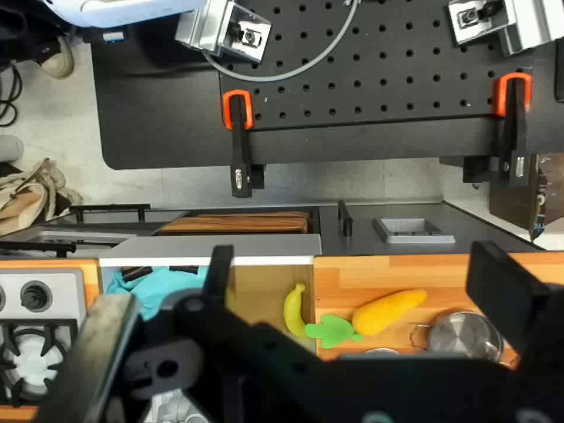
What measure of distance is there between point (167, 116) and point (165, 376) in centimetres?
49.1

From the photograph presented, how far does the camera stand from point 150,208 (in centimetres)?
115.6

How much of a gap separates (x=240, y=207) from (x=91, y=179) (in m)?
0.47

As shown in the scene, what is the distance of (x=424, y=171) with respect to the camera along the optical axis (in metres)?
1.16

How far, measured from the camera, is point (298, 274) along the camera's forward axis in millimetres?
723

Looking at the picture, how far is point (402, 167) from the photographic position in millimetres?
1167

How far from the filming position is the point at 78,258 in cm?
68.6

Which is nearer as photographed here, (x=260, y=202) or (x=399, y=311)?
(x=399, y=311)

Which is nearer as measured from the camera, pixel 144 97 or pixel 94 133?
pixel 144 97

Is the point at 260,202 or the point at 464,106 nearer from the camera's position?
the point at 464,106

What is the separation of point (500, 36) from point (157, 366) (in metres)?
0.53

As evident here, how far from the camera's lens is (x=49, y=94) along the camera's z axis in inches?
50.21

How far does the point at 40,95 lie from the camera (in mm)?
1279

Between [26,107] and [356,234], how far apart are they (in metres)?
1.09

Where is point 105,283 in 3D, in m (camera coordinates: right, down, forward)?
(-0.287, 0.117, 0.699)

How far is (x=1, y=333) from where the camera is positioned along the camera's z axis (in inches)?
27.12

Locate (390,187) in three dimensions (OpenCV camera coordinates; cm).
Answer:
(29.8, -6.5, 118.0)

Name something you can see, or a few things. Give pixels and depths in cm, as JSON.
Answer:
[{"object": "pot", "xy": [466, 335], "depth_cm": 60.4}]
